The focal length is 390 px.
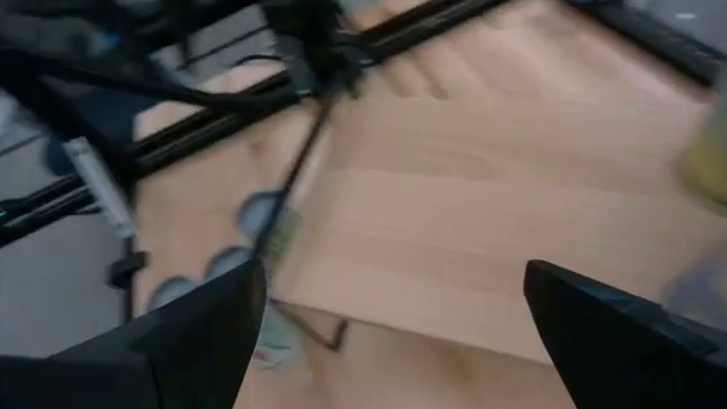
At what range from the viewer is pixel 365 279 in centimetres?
26.6

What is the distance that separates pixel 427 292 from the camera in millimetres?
250

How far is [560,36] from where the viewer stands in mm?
555

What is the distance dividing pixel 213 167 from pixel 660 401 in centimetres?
60.9

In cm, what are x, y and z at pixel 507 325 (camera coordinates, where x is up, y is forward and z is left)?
(-7.1, 22.7, -8.5)

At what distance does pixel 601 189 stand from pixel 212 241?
0.45 metres

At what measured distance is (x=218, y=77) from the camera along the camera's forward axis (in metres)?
0.74

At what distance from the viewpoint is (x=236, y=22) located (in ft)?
2.75

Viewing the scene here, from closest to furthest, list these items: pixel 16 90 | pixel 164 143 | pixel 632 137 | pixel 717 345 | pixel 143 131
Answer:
1. pixel 717 345
2. pixel 632 137
3. pixel 16 90
4. pixel 164 143
5. pixel 143 131

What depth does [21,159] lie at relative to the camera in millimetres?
2439

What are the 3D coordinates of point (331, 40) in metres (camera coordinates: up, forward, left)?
(0.249, 0.591, 0.049)

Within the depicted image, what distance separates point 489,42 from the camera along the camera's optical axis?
0.59 metres

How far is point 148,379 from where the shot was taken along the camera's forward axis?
5.6 cm

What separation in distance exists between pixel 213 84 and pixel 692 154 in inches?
28.32

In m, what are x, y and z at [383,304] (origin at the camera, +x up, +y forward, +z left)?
(-0.065, 0.253, -0.013)

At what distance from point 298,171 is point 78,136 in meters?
0.44

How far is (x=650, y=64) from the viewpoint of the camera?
484 millimetres

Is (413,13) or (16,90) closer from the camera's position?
(16,90)

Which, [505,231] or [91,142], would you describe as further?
[91,142]

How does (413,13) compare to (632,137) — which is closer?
(632,137)

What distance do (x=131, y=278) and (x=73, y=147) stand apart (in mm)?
205

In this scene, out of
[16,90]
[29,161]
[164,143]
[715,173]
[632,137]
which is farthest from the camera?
[29,161]

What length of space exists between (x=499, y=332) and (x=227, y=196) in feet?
1.43
